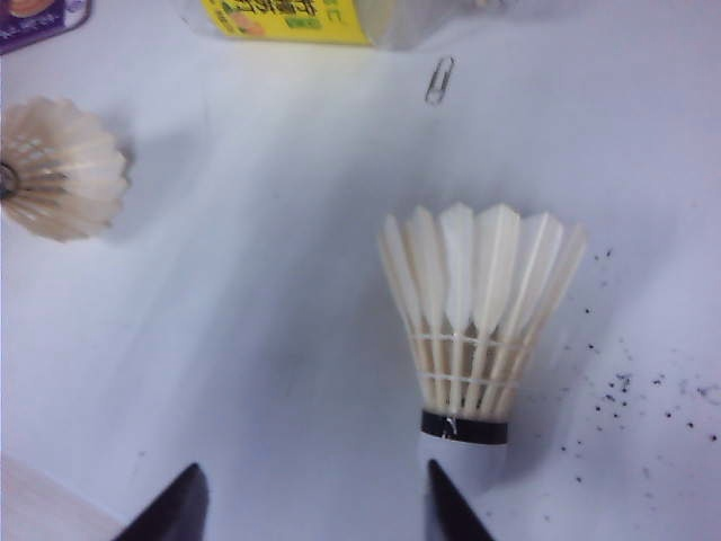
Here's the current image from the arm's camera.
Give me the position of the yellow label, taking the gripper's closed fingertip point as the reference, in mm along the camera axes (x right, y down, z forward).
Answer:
(-38, -160, 157)
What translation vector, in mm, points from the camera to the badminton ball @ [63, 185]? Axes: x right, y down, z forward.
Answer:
(-145, -40, 246)
